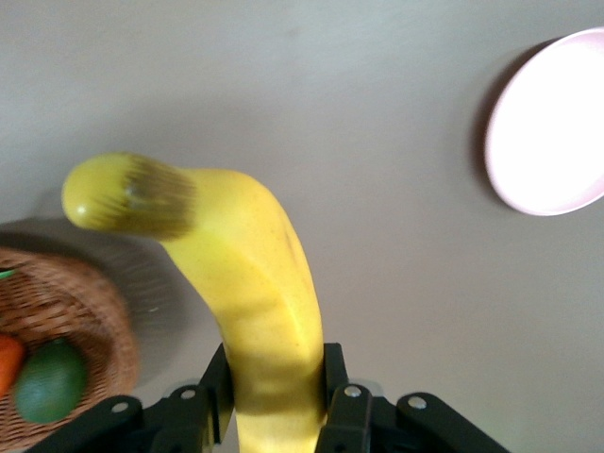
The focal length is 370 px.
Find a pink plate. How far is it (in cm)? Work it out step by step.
Pixel: (544, 145)
Endpoints: (544, 49), (544, 214)
Size in pixels = 214 - 49 = 165 px
Physical size: about 18.2 cm
Depth = focal length * physical size / size in pixels = 370 * 18.2 / 165 = 40.8 cm
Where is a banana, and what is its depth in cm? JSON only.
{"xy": [223, 228], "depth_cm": 9.7}
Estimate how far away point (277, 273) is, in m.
0.110
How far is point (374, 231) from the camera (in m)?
0.437
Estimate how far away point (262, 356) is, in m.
0.121
